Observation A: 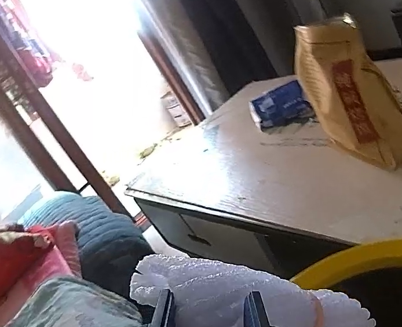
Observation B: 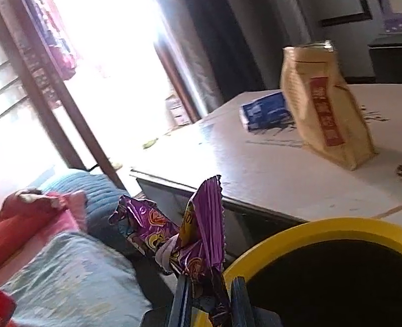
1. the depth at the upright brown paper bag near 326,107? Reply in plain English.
0.54 metres.
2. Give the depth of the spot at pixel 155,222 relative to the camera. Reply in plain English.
Approximately 0.14 metres.
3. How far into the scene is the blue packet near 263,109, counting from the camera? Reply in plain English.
0.97 metres or so.
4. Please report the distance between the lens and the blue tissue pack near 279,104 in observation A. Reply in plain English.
It's roughly 0.93 metres from the lens.
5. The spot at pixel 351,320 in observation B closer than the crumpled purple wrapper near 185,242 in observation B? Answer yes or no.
No.
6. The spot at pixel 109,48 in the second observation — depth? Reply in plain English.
I'd estimate 2.39 metres.
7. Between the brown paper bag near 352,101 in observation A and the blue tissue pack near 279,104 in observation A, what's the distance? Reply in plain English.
My estimate is 0.42 metres.
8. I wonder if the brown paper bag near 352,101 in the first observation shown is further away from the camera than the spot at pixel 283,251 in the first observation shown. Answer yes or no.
No.
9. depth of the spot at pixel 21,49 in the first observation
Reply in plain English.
Looks like 1.89 metres.
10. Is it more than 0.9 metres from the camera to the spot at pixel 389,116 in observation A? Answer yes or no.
No.
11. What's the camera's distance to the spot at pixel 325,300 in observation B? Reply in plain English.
Approximately 0.37 metres.
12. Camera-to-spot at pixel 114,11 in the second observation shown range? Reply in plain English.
The camera is 2.27 metres from the spot at pixel 114,11 in the second observation shown.
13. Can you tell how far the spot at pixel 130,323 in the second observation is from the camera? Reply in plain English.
About 0.29 metres.
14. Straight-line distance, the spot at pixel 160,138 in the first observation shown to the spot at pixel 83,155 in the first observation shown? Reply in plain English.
Somewhere around 1.35 metres.
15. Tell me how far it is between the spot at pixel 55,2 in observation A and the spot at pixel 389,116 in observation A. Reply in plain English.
About 2.36 metres apart.
